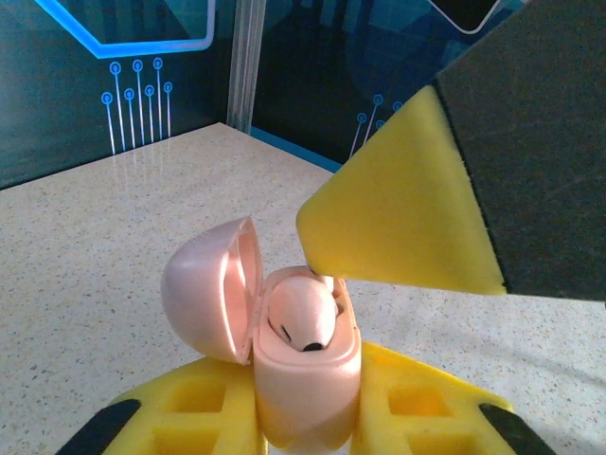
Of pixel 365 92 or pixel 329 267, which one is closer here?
pixel 329 267

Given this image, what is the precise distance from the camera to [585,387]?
1.225 ft

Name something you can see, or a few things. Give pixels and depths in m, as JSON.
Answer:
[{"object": "pale earbud", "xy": [303, 318], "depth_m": 0.065}, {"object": "pink charging case", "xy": [308, 378], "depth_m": 0.060}]

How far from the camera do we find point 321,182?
618mm

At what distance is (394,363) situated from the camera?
0.240 feet

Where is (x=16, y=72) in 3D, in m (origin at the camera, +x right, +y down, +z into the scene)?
(-0.324, -0.174, 0.413)

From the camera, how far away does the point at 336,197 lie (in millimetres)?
73

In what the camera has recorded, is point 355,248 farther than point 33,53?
No

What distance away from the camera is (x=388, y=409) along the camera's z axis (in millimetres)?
60

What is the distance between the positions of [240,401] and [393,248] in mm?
37

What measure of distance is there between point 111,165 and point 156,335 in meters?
0.318

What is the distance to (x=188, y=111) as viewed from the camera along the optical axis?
66.3 centimetres

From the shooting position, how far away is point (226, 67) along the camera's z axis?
69.6cm

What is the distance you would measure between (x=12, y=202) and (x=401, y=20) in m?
0.583

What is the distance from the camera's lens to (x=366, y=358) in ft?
0.245

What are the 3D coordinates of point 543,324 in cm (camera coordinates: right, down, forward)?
(28.7, 11.7, 43.6)

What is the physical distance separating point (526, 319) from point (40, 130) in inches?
25.39

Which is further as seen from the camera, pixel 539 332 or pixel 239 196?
pixel 239 196
